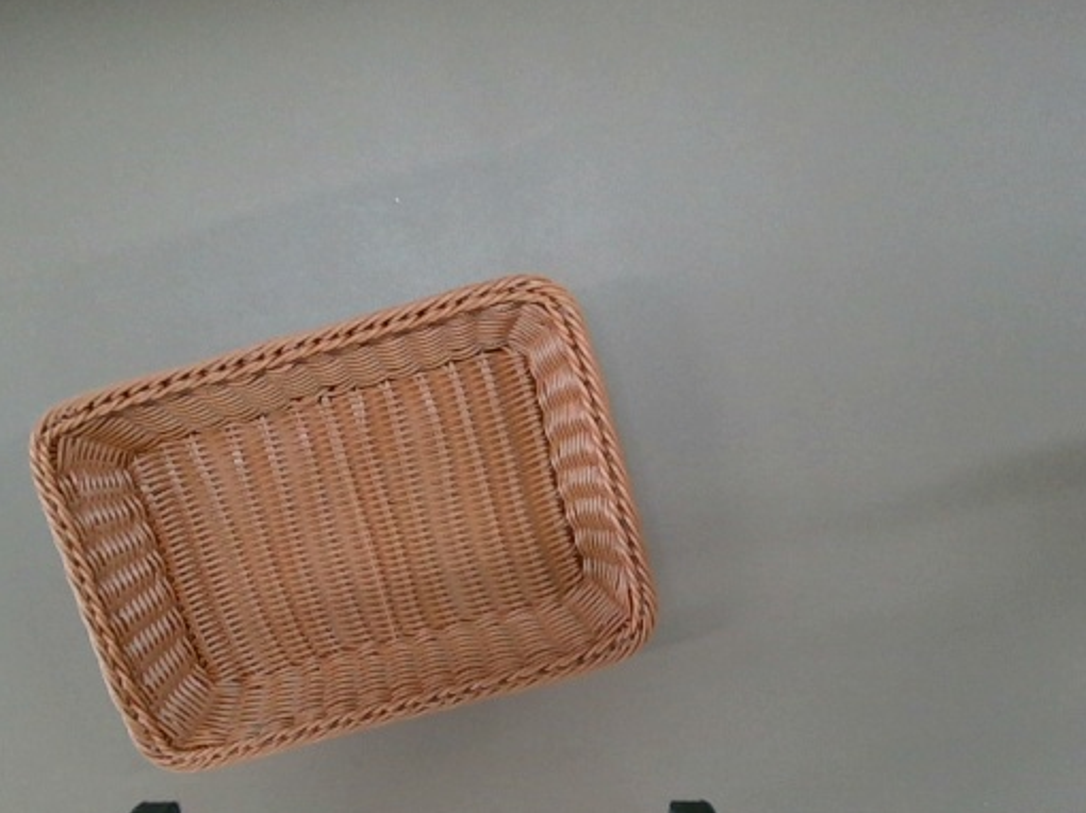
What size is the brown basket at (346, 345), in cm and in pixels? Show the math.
True size ≈ 34.2 cm
Edges: (78, 605), (621, 451)
Size in pixels = sqrt((621 - 78)^2 + (605 - 451)^2) = 564 px
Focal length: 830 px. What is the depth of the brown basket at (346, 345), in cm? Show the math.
Distance from the camera = focal length * true size / size in pixels = 830 * 34.2 / 564 = 50.3 cm
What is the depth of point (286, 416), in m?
0.541
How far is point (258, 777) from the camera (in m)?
0.584
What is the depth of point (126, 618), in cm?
52.2
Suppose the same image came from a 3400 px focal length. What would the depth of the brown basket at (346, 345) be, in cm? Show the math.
Distance from the camera = focal length * true size / size in pixels = 3400 * 34.2 / 564 = 206.2 cm
